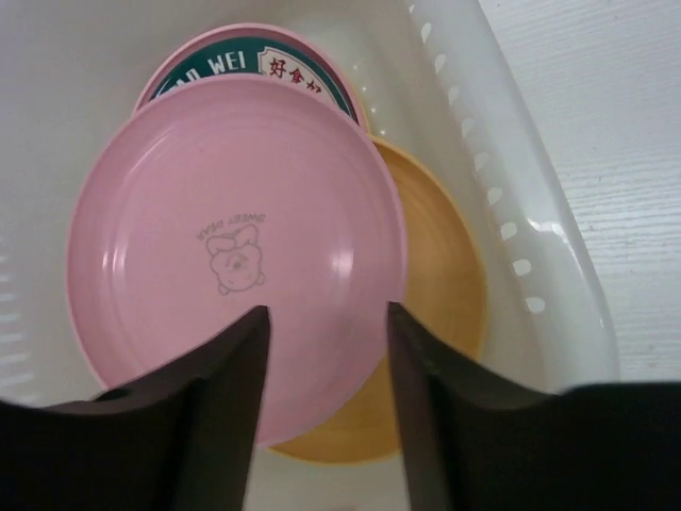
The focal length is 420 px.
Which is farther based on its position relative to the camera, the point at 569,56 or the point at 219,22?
the point at 219,22

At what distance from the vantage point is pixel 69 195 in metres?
0.288

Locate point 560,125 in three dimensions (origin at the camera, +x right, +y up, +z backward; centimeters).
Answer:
(13.1, 8.1, -25.2)

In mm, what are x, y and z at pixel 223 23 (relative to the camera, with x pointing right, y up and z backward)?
(-82, 162, -288)

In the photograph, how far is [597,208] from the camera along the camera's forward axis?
0.799ft

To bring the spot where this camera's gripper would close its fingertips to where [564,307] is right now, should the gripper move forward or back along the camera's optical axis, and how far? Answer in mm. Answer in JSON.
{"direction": "back", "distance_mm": 29}

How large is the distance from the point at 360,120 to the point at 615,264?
0.172m

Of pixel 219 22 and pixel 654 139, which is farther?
pixel 219 22

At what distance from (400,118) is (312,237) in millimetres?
118

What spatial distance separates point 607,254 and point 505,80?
0.163 meters

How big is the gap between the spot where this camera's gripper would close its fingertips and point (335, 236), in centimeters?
7.9

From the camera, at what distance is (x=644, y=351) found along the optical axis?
23.3 cm

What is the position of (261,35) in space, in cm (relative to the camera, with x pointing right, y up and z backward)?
(-5.4, 14.8, -27.7)

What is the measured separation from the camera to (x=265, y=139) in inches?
8.89

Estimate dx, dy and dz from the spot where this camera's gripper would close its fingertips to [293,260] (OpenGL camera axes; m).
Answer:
(-0.022, 0.018, -0.082)

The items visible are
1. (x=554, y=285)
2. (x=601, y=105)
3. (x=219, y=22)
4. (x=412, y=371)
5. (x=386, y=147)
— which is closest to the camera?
(x=412, y=371)

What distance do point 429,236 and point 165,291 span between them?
155 millimetres

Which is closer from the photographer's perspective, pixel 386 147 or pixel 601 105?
pixel 386 147

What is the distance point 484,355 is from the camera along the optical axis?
0.844 feet

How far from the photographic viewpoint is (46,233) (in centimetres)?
26.8

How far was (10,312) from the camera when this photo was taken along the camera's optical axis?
9.26 inches

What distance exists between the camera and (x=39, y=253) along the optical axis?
0.260 meters

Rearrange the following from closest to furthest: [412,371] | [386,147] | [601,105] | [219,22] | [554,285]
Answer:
[412,371] → [554,285] → [386,147] → [601,105] → [219,22]

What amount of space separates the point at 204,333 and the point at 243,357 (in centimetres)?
14.9

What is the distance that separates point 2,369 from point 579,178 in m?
0.341

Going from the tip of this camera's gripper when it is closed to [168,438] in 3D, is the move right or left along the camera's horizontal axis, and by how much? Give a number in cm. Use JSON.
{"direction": "left", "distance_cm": 2.1}

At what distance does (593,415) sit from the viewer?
3.2cm
